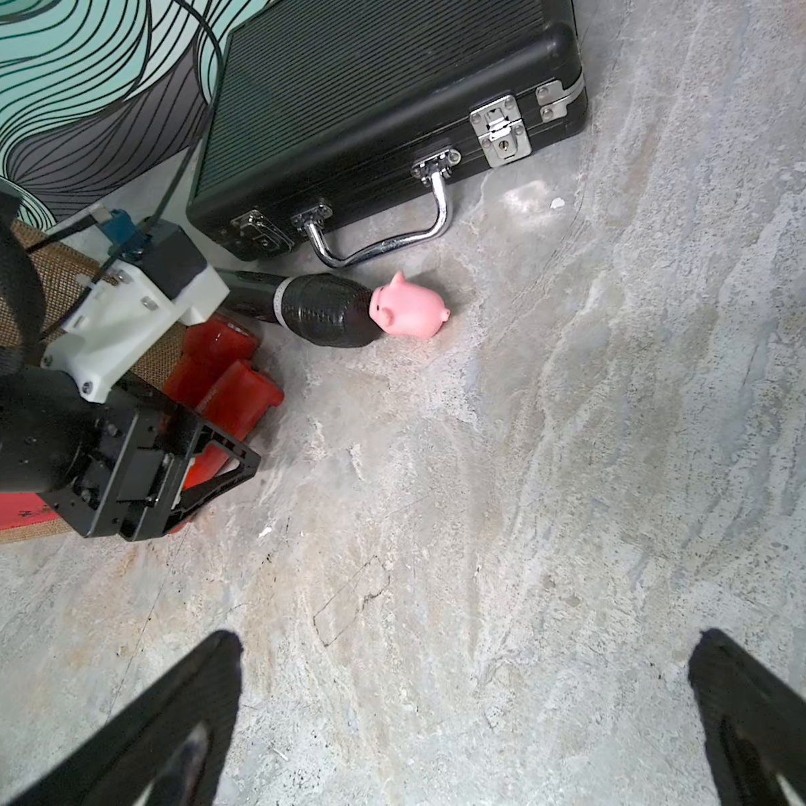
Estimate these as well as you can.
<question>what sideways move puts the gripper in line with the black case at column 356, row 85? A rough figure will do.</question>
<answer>I'd say 7 cm to the left.</answer>
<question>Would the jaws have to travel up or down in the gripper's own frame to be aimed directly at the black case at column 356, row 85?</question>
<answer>Go up.</answer>
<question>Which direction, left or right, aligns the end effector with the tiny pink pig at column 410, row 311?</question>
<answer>Left!</answer>
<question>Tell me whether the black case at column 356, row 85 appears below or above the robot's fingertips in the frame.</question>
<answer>The black case at column 356, row 85 appears above the robot's fingertips in the frame.</answer>
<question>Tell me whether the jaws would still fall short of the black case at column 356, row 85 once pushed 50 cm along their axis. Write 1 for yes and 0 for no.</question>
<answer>0</answer>
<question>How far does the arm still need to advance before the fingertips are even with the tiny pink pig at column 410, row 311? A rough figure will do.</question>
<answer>That'd be 20 cm.</answer>
